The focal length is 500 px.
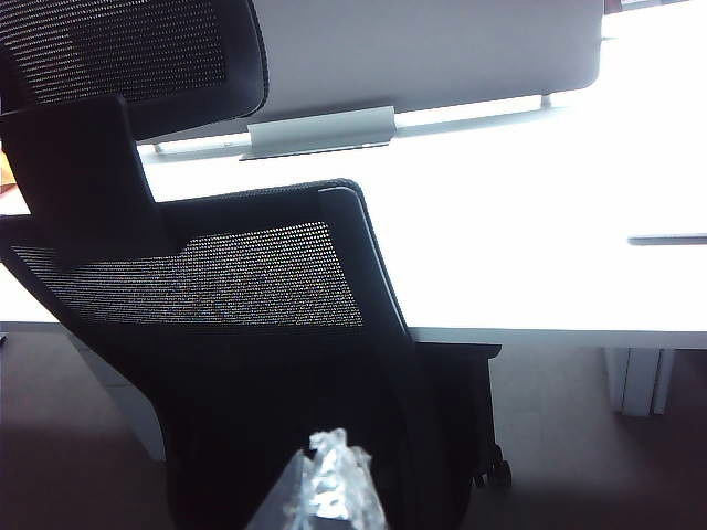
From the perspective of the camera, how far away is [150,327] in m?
0.61

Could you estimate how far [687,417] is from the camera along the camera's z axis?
48.60 inches

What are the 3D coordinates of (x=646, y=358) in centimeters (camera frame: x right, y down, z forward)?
(66.2, 21.9, 116.6)

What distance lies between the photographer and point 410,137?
1091mm

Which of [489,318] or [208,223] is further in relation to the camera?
[489,318]

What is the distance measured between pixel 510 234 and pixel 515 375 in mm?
867

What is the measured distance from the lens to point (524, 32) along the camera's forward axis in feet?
3.30

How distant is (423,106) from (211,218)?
82.0cm

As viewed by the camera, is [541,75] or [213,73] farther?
[541,75]

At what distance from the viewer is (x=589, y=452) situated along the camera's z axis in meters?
1.22

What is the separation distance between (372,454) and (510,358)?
935mm

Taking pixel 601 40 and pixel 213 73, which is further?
pixel 601 40

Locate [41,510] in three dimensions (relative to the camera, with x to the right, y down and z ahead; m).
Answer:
(-0.889, 0.690, 1.397)

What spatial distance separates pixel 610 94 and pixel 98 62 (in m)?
0.98

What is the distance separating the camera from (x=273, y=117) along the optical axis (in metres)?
1.24

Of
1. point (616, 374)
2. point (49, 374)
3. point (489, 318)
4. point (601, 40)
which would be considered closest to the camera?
point (489, 318)

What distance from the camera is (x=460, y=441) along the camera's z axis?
0.75 metres

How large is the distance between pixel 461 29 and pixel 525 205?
1.565ft

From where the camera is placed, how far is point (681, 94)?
973 mm

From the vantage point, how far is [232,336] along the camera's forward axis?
59.4 cm

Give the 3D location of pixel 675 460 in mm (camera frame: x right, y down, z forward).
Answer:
(724, 454, 1153)

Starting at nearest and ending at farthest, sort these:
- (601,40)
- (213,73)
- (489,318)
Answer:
(213,73) < (489,318) < (601,40)

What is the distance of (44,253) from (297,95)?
779 mm
